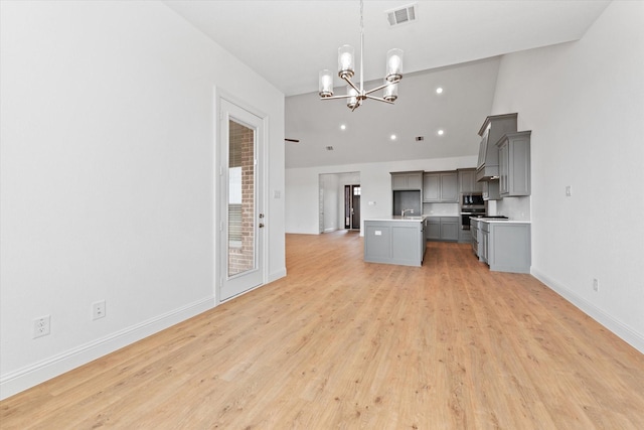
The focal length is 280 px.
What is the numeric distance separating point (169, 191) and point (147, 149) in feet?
1.31

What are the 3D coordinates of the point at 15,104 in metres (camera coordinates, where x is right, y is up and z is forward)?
(-1.77, 0.64, 1.65)

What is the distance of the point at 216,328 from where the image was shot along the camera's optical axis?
8.43 ft

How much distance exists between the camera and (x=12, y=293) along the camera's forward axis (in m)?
1.63

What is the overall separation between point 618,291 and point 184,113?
166 inches

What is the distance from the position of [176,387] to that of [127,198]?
1.43m

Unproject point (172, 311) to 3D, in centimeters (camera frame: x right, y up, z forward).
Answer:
(-138, -89, 263)

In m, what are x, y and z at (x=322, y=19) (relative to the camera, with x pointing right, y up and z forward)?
(0.00, 1.86, 2.71)

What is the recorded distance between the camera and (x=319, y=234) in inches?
446

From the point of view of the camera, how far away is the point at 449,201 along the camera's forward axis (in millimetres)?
9078

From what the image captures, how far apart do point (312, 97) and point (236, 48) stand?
4.79 m

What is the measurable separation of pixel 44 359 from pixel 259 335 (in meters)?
1.36

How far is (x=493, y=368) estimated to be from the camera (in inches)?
75.5

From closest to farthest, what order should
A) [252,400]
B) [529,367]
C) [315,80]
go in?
[252,400]
[529,367]
[315,80]

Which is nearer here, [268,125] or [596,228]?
[596,228]

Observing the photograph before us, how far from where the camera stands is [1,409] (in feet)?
4.97

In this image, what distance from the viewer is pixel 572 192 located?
127 inches

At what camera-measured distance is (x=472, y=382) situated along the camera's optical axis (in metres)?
1.76

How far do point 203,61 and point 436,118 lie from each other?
6733mm

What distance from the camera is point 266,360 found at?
80.1 inches

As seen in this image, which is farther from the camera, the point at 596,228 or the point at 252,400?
the point at 596,228

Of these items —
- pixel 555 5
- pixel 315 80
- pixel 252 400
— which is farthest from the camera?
pixel 315 80

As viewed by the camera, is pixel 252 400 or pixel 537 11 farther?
pixel 537 11
